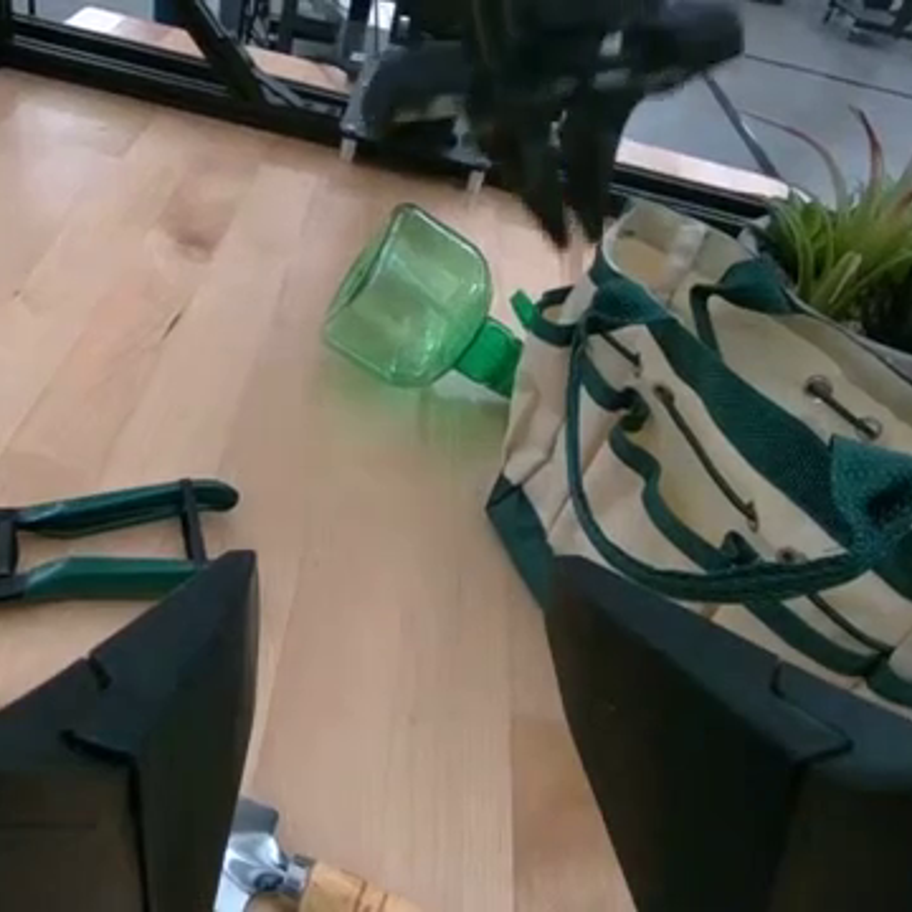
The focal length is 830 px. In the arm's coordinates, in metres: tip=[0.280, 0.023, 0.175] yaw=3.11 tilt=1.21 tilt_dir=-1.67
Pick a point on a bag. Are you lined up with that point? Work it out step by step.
Bag: at (735, 459)
Going straight down, the gripper lands: below the image
Gap right in the image ≈ 0.119 m
Gap up in the image ≈ 0.111 m
Image right, in the arm's axes = (cos(yaw), sin(yaw)) = (cos(3.11), sin(3.11)) = (-1.000, 0.032)
Image up, in the arm's axes = (-sin(yaw), cos(yaw)) = (-0.032, -1.000)
Move = gap right · image right + gap up · image up = 0.119 · (-1.000, 0.032) + 0.111 · (-0.032, -1.000) = (-0.123, -0.107) m
Goal = tip + move = (0.280, 0.023) + (-0.123, -0.107) = (0.157, -0.084) m
Length of the move = √((-0.123)² + (-0.107)²) = 0.163 m
Lined up (within 0.02 m)? 0.163 ≥ 0.02, so no
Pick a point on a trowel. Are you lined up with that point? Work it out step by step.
Trowel: at (269, 877)
Going straight down, the gripper lands: below the image
Gap right in the image ≈ 0.002 m
Gap up in the image ≈ 0.034 m
Image right, in the arm's axes = (cos(yaw), sin(yaw)) = (cos(3.11), sin(3.11)) = (-1.000, 0.032)
Image up, in the arm's axes = (-sin(yaw), cos(yaw)) = (-0.032, -1.000)
Move = gap right · image right + gap up · image up = 0.002 · (-1.000, 0.032) + 0.034 · (-0.032, -1.000) = (-0.003, -0.034) m
Goal = tip + move = (0.280, 0.023) + (-0.003, -0.034) = (0.277, -0.011) m
Length of the move = √((-0.003)² + (-0.034)²) = 0.034 m
Lined up (within 0.02 m)? 0.034 ≥ 0.02, so no
